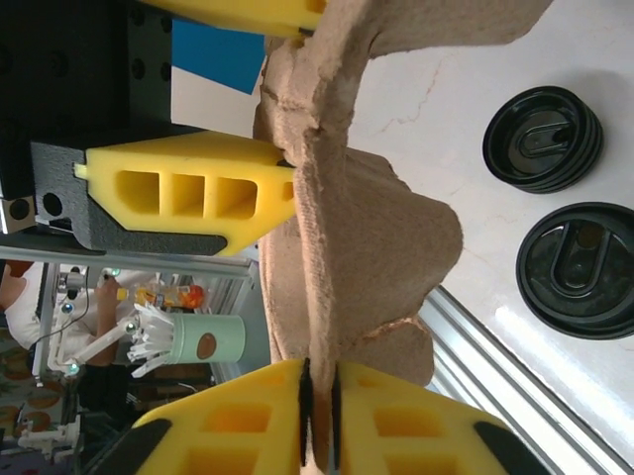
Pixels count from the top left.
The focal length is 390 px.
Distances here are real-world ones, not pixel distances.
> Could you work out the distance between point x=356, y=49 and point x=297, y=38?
Around 20 millimetres.
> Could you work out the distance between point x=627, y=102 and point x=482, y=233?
Around 171 millimetres.
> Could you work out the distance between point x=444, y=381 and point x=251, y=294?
Around 516 millimetres.
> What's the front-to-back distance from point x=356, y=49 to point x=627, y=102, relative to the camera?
Around 263 millimetres.
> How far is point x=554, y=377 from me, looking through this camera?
Around 353 millimetres.
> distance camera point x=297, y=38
Around 86 millimetres.
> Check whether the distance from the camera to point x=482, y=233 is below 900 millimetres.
Yes.
